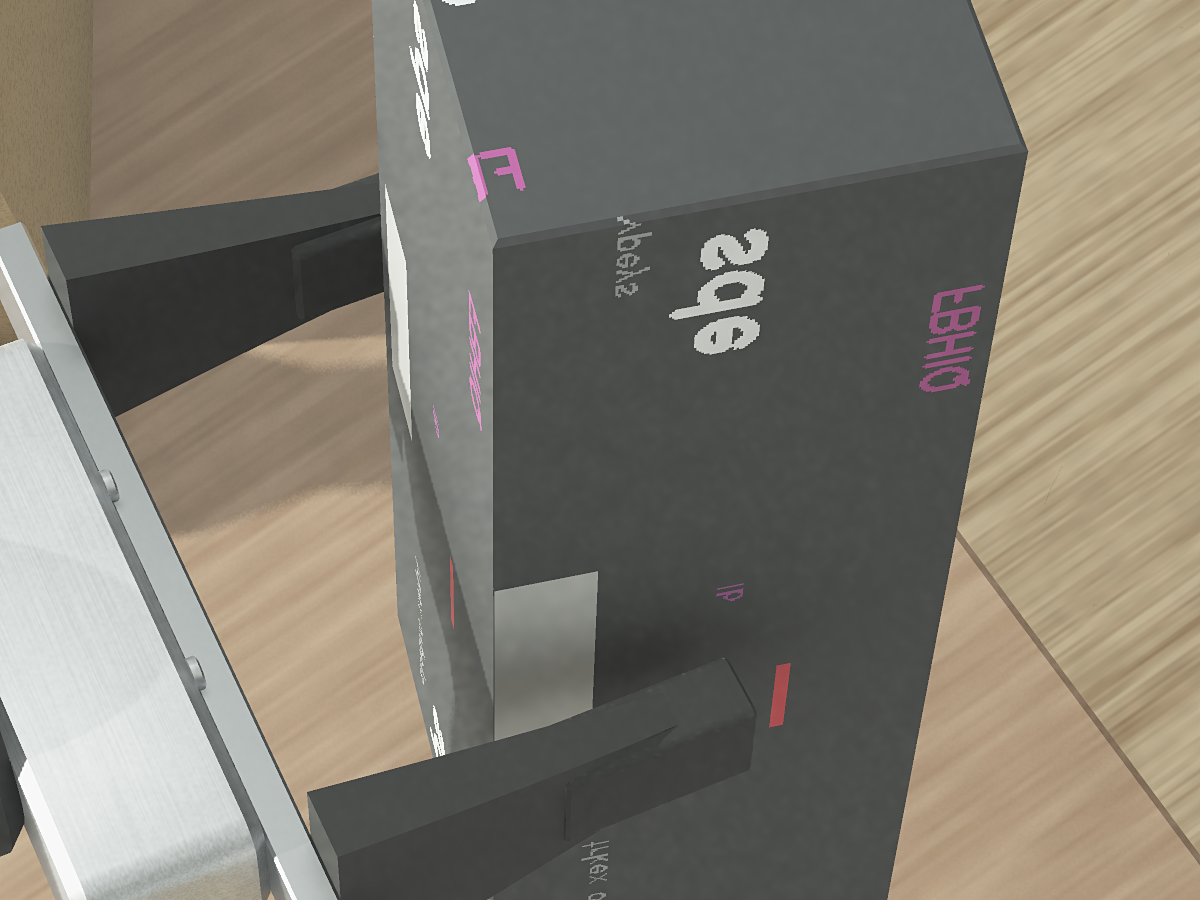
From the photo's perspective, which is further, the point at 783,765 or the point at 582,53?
the point at 783,765

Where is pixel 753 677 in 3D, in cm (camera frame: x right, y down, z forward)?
(2.2, 3.3, 56.4)

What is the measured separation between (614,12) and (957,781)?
1.587 ft

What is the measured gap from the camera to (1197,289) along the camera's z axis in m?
1.923

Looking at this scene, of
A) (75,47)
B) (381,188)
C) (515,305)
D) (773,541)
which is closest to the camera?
(515,305)

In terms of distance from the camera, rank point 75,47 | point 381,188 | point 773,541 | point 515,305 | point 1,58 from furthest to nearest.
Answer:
point 75,47 > point 1,58 > point 381,188 > point 773,541 > point 515,305

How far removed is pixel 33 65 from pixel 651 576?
40.1 cm

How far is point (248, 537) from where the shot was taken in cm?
95.5

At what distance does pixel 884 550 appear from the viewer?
1.779ft

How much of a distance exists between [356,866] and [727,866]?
11.3 centimetres

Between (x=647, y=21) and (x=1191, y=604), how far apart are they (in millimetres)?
1437

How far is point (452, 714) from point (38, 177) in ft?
1.055

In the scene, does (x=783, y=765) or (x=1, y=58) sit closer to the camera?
(x=783, y=765)

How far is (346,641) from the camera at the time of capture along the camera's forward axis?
0.948 meters

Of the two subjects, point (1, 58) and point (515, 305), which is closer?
point (515, 305)

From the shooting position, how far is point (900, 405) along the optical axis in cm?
51.1

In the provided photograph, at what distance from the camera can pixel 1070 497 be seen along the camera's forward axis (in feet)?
6.223

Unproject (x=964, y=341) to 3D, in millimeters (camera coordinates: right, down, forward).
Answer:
(48, -14, 502)

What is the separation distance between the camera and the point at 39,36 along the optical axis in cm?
90.3

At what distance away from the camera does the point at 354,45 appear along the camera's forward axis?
988 mm

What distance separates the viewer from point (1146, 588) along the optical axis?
1884mm

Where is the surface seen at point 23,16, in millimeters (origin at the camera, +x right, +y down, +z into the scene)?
(-132, -99, 881)

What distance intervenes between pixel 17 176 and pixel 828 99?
0.426 metres
